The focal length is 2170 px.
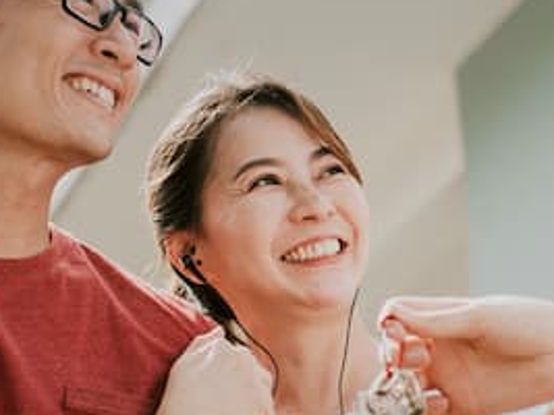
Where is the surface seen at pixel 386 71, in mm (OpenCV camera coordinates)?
(324, -400, 6365)

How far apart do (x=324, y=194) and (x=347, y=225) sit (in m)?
0.07

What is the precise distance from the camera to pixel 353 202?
12.1ft

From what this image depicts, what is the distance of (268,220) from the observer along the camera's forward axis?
3.63m

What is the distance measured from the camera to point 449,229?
8013 millimetres

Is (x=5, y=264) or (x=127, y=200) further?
(x=127, y=200)

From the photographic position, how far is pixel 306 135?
374 centimetres

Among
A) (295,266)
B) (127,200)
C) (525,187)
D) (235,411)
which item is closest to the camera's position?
(235,411)

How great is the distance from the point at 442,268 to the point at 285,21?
271cm

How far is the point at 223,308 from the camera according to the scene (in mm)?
3732

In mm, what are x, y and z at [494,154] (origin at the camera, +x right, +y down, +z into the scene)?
(614, -149, 6081)

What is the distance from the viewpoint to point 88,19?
262 cm

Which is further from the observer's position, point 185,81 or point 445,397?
point 185,81

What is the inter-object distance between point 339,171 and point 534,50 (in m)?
2.22

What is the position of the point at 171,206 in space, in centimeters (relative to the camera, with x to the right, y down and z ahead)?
(-18, 0, 380)

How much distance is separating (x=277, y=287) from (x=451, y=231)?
14.7 ft

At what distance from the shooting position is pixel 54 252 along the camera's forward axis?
2.53 metres

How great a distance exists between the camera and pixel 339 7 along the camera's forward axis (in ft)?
19.5

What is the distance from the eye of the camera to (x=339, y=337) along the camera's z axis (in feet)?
12.0

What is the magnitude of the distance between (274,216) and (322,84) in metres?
2.83

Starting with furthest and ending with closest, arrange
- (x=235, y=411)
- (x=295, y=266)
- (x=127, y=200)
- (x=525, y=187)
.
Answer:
(x=127, y=200), (x=525, y=187), (x=295, y=266), (x=235, y=411)

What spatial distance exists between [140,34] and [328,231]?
0.99 m

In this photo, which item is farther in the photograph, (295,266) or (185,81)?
(185,81)
